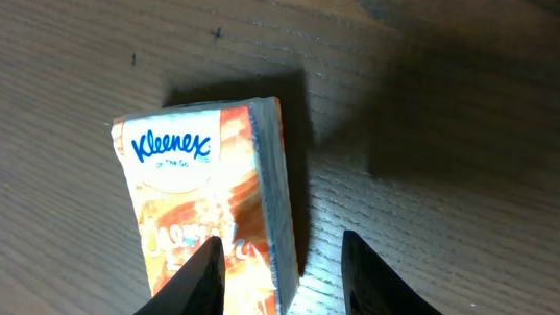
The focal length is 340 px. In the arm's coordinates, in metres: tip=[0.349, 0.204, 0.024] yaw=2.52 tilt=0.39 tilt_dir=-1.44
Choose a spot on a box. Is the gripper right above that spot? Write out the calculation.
Box: at (200, 153)
Going straight down, the gripper lands at: (283, 250)
Gap right in the picture ≈ -0.022 m
Gap up in the picture ≈ 0.029 m
Picture right, in the arm's axes = (cos(yaw), sin(yaw)) = (cos(2.52), sin(2.52)) = (-0.813, 0.582)
Picture up, in the arm's axes = (-sin(yaw), cos(yaw)) = (-0.582, -0.813)
Move = gap right * picture right + gap up * picture up = -0.022 * (-0.813, 0.582) + 0.029 * (-0.582, -0.813) = (0.001, -0.036) m
New position = tip + move = (0.349, 0.204) + (0.001, -0.036) = (0.350, 0.168) m
Distance to move = sqrt(0.001^2 + (-0.036)^2) = 0.036 m
Lined up (within 0.02 m)? 0.036 >= 0.02, so no
